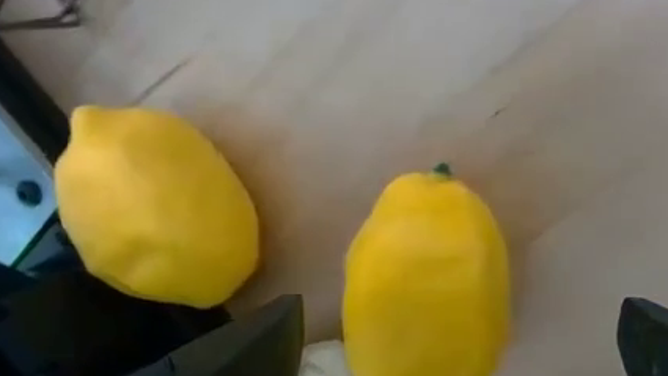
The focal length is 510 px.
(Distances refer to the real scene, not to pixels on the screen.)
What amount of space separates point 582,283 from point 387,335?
0.263 ft

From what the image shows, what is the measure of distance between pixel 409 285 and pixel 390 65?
81 millimetres

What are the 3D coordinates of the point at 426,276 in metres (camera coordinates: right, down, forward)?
(0.025, 0.023, 0.132)

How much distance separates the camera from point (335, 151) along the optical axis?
0.630 feet

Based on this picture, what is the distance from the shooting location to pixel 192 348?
7.9 centimetres

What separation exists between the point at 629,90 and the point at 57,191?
17.6 cm

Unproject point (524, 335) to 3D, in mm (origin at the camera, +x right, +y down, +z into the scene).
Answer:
(72, 56, 181)

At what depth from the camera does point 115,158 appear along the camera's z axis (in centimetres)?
15.4

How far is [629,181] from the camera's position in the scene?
0.510 ft

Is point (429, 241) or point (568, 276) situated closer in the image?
point (429, 241)

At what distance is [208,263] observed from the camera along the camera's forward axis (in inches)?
6.31

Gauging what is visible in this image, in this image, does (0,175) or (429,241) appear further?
(0,175)

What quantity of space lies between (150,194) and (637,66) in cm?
15.0

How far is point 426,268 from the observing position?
0.431 ft

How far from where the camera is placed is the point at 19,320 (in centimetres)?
14.4

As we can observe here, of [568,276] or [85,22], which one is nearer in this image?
[568,276]

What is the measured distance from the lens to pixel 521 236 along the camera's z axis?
0.568ft

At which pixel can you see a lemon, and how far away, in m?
(428,291), 0.132 m
